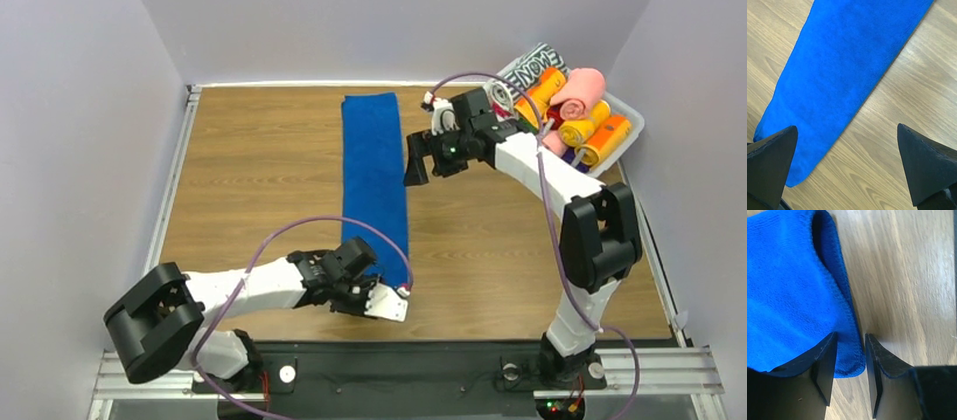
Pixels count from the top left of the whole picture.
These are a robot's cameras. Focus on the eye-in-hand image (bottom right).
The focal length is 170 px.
Q1. What's the depth to the point at (814, 292)?
A1. Estimated at 14.1 cm.

Q2. Let me know the depth of the point at (845, 288).
A2. The point at (845, 288) sits about 13.4 cm away.

Q3. In terms of depth, which comes first from the camera: the point at (840, 281) or the point at (924, 392)?
A3. Pretty sure it's the point at (924, 392).

Q4. Depth reading at the point at (895, 241)?
A4. Estimated at 11.3 cm.

Q5. distance from the point at (895, 241) to the point at (853, 260)?
A5. Approximately 3.2 cm.

Q6. quick q: the point at (853, 260) under 30 cm from the cam? Yes or no?
A6. yes

